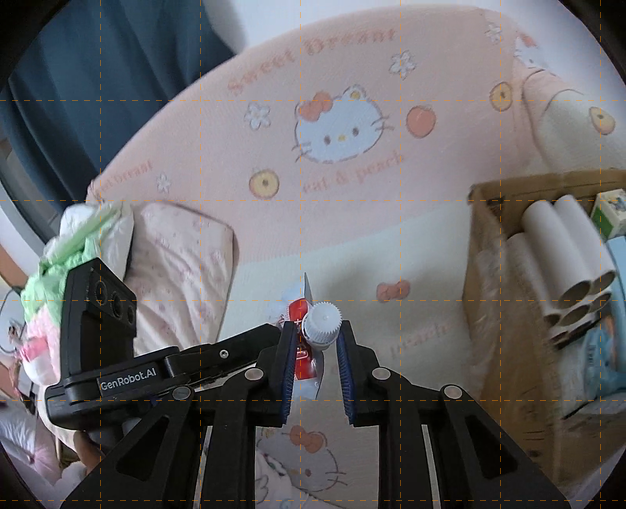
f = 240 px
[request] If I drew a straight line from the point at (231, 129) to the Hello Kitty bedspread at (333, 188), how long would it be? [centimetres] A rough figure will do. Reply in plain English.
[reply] The distance is about 25 cm.
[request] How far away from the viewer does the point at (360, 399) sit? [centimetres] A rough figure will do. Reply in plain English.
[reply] 7 cm or so.
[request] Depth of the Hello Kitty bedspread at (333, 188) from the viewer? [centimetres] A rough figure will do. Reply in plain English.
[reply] The depth is 49 cm.
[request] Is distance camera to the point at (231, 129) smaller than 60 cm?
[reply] Yes.
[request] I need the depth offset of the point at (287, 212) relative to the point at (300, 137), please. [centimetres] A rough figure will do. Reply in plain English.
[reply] Around 9 cm deeper.
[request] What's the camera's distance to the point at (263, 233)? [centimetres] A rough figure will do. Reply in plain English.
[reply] I'd estimate 55 cm.
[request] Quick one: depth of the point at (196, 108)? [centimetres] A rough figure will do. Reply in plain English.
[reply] About 40 cm from the camera.
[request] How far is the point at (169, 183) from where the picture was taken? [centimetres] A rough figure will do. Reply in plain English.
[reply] Approximately 50 cm.
